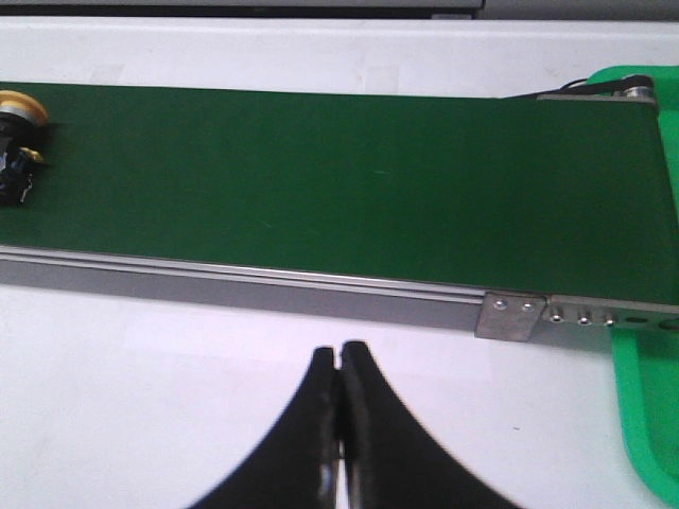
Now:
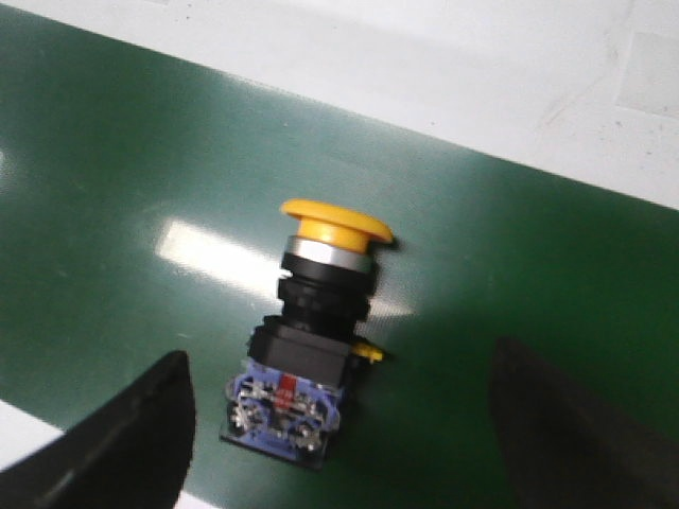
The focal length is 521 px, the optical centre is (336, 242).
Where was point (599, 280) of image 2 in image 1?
[340, 130]
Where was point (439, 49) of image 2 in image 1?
[268, 90]
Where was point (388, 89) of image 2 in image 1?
hidden
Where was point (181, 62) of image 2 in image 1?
[123, 90]
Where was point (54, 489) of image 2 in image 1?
on the gripper
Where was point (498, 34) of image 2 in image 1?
[298, 79]
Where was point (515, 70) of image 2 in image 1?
[310, 92]
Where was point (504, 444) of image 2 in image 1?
on the gripper
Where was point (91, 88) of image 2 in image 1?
[73, 109]
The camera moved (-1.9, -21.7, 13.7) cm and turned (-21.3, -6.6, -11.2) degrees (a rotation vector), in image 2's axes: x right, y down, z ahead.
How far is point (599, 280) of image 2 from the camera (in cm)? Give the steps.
Match in image 1: (340, 130)
Lens distortion: small
Corrected for the turn = (340, 130) rotated by (21.3, 6.6, 11.2) degrees = (454, -93)
Parallax in y = -93 − 280 = -373 px
Pixels from centre = -93 − 242 = -335 px
Depth = (focal length × move down − pixels from centre × move ahead) / parallax = (521 × (-21.7) − (-335) × 13.7) / (-373) = (-11305.7 − (-4589.5)) / (-373) = -6716.2 / (-373) = 18.0 cm
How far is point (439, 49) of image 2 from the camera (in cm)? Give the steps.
Match in image 1: (268, 90)
Lens distortion: small
Corrected for the turn = (268, 90) rotated by (21.3, 6.6, 11.2) degrees = (380, -163)
Parallax in y = -163 − 49 = -212 px
Pixels from centre = -163 − 242 = -405 px
Depth = (focal length × move down − pixels from centre × move ahead) / parallax = (521 × (-21.7) − (-405) × 13.7) / (-212) = (-11305.7 − (-5548.5)) / (-212) = -5757.2 / (-212) = 27.2 cm
